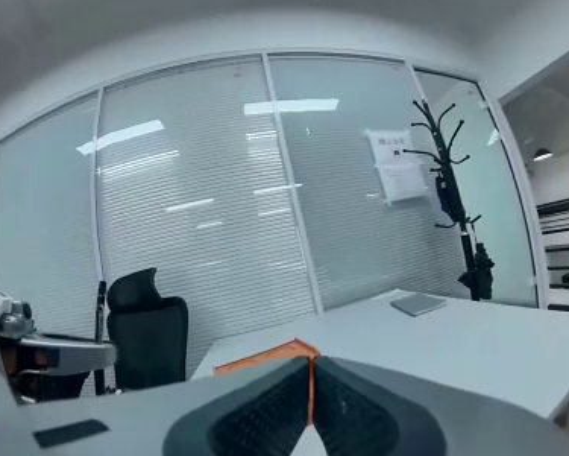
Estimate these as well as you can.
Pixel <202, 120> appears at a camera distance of 127 cm.
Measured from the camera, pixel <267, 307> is 113 cm away.
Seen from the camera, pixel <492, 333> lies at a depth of 41 cm.
